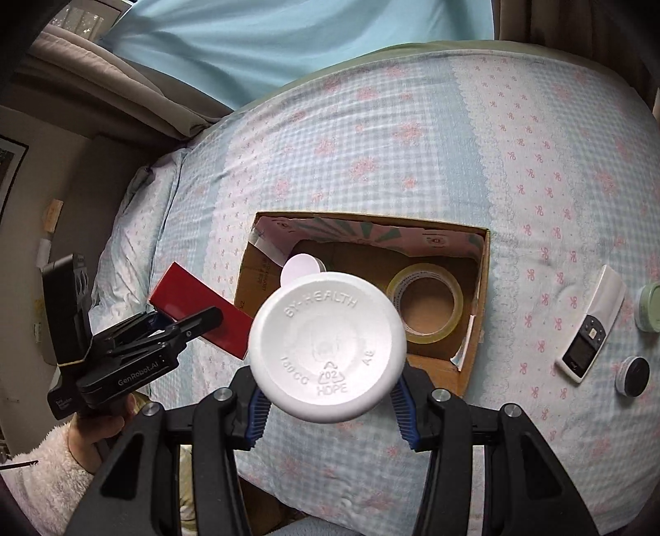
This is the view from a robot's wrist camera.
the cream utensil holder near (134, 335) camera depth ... No cream utensil holder in this image
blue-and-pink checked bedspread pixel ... (412, 144)
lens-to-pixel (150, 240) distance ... 70.6 cm
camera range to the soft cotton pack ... Not in this picture
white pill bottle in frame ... Yes
